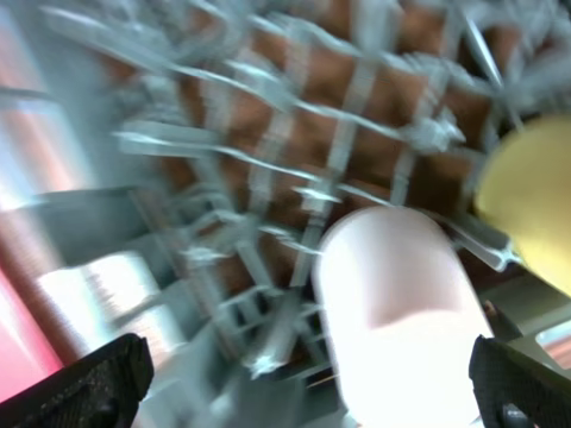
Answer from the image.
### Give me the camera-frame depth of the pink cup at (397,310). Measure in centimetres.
13 centimetres

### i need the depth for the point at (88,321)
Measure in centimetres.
16 centimetres

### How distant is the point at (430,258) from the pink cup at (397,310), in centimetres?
3 centimetres

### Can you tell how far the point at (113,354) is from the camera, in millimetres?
81 millimetres

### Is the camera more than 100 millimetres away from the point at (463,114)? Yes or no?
Yes

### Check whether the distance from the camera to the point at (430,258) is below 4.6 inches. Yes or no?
No

